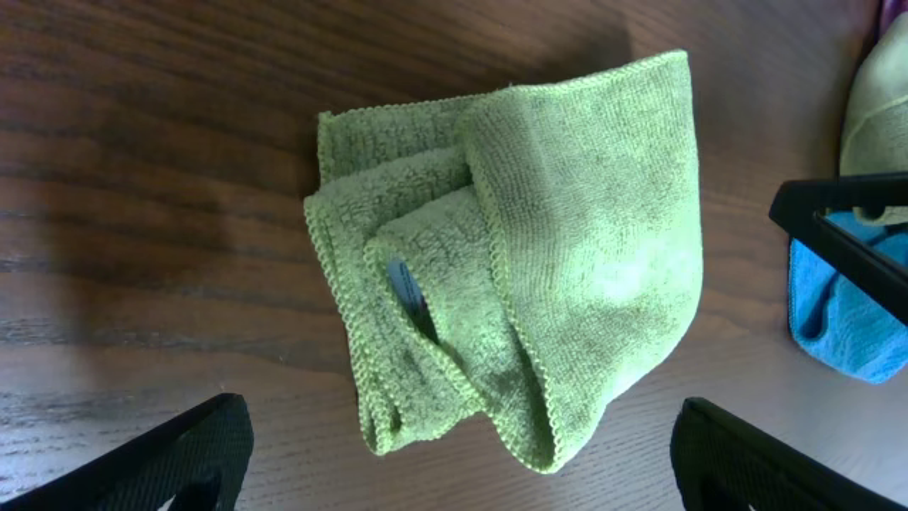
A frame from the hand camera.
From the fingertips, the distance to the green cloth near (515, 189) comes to 3 inches.
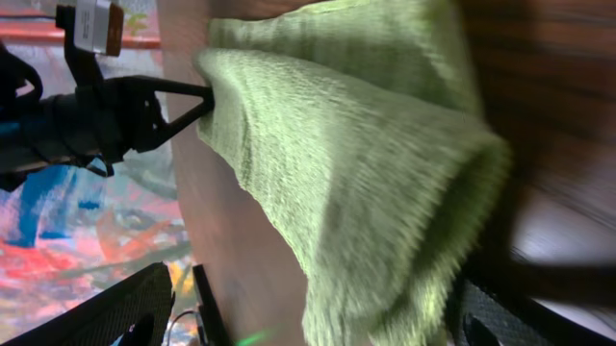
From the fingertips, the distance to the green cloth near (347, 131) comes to 2 inches.
